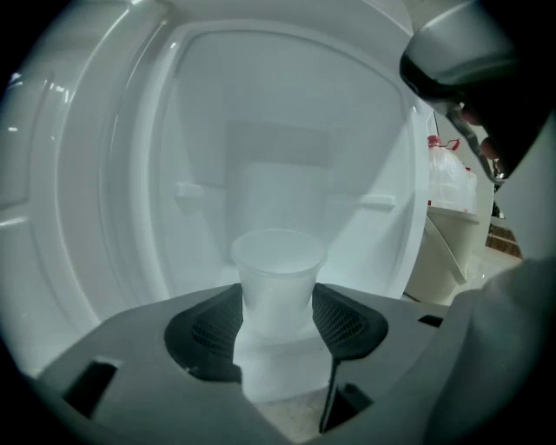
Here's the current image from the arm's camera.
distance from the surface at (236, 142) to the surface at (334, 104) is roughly 21.9 centimeters
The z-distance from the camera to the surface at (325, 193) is 25.1 centimeters.
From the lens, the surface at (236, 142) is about 19.9 centimeters away.
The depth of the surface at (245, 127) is 19.6 centimeters.
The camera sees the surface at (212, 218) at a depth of 21.5 centimeters.
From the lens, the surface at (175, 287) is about 21.5 centimeters away.
